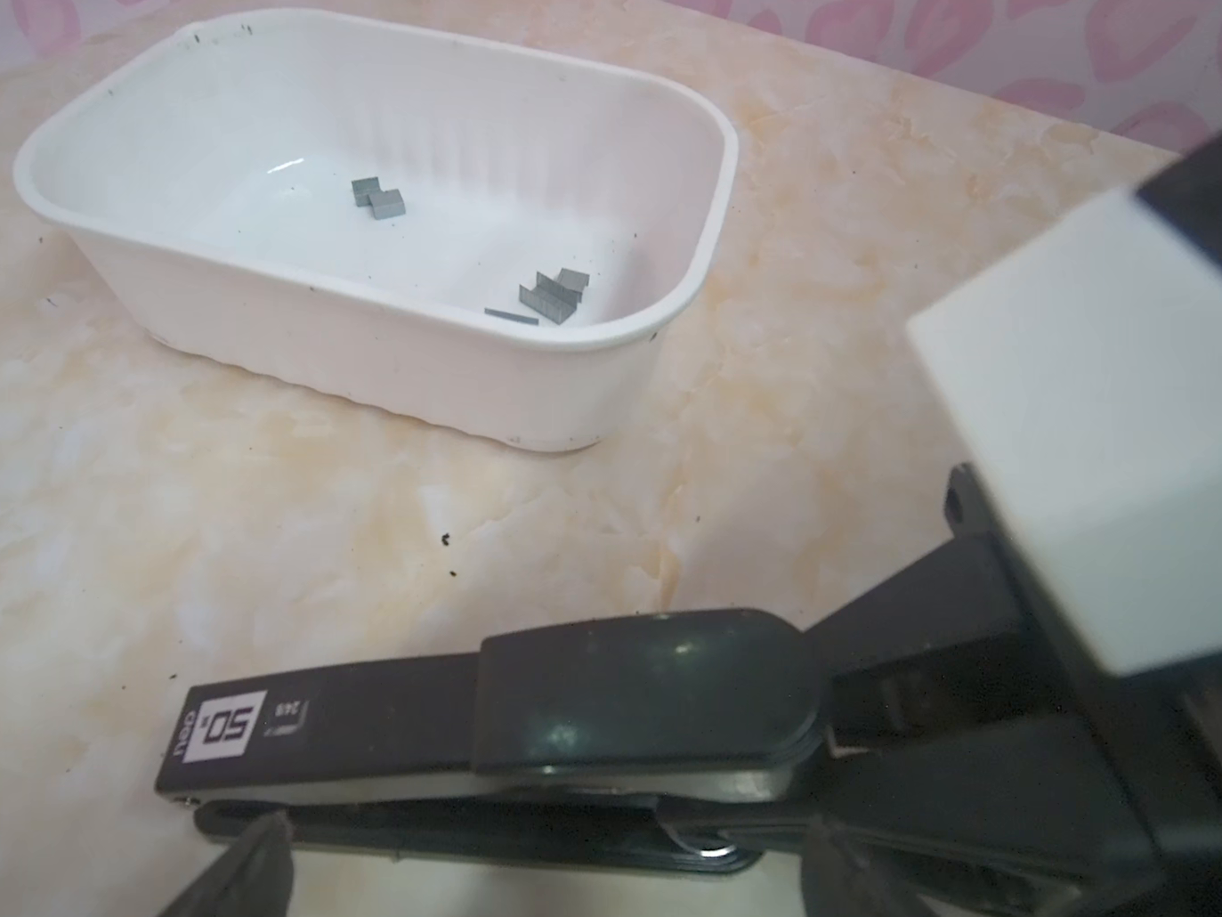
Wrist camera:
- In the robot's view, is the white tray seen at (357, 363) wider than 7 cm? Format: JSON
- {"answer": true}
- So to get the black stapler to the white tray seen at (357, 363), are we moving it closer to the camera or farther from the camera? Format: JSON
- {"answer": "farther"}
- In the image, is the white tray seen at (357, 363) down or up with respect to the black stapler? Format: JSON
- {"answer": "up"}
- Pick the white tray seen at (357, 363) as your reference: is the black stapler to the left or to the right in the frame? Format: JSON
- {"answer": "right"}
